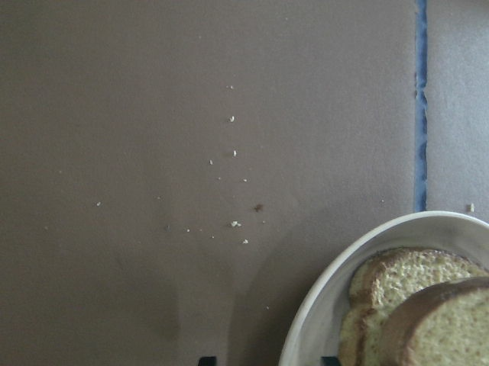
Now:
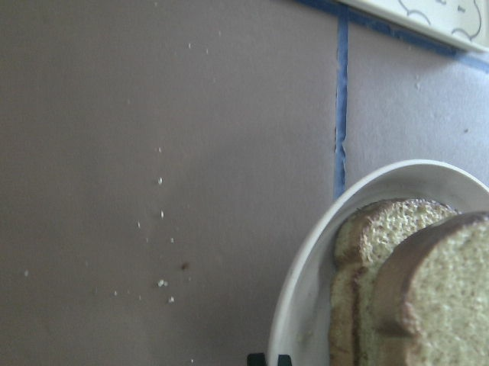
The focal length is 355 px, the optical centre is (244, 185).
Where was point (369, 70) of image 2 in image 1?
[451, 10]
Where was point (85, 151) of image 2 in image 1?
[156, 82]
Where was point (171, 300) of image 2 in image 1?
[245, 244]
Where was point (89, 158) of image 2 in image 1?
[161, 90]
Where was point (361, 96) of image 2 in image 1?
[443, 38]
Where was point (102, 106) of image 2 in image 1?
[173, 36]
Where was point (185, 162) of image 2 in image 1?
[257, 99]
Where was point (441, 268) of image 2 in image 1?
moved
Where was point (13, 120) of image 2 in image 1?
[85, 46]
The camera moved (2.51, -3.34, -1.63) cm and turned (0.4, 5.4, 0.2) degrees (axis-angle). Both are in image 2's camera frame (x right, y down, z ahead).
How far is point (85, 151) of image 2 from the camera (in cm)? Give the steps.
Same point in image 1: (156, 82)
Lens distortion: small
Corrected for the turn = (156, 82) rotated by (-0.4, -5.4, -0.2) degrees = (119, 82)
Parallax in y = 82 - 151 = -69 px
Pixels from centre = 82 - 185 = -103 px
Depth = (focal length × move down - pixels from centre × move ahead) / parallax = (355 × (-3.34) - (-103) × (-1.63)) / (-69) = (-1185.7 - 167.89) / (-69) = -1353.59 / (-69) = 19.6 cm
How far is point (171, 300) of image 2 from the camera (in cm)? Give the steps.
Same point in image 1: (245, 244)
Lens distortion: small
Corrected for the turn = (245, 244) rotated by (-0.4, -5.4, -0.2) degrees = (212, 247)
Parallax in y = 247 - 300 = -53 px
Pixels from centre = 247 - 185 = 62 px
Depth = (focal length × move down - pixels from centre × move ahead) / parallax = (355 × (-3.34) - 62 × (-1.63)) / (-53) = (-1185.7 - (-101.06)) / (-53) = -1084.64 / (-53) = 20.5 cm
